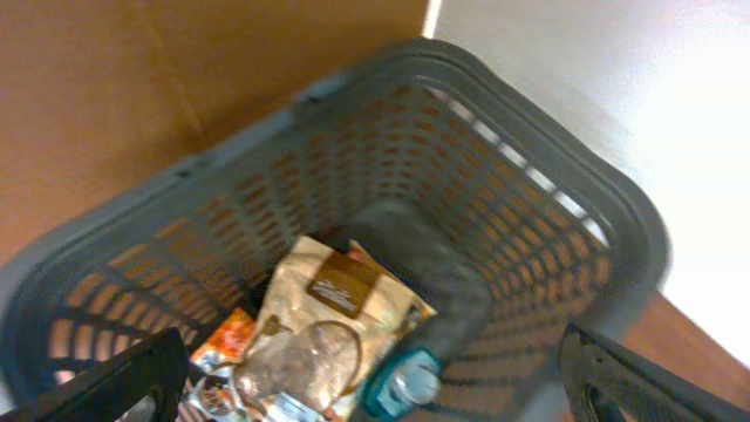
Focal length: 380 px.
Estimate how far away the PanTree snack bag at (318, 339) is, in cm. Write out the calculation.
Actual span: about 14.6 cm
Endpoints: (266, 296), (366, 379)
Span in the image = sqrt((366 - 266)^2 + (379 - 296)^2) = 130 px
Distance from the camera = focal length * actual span / span in the image = 380 * 14.6 / 130 = 42.7 cm
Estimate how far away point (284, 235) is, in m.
0.437
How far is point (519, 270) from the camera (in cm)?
44.8
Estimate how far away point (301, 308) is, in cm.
42.9
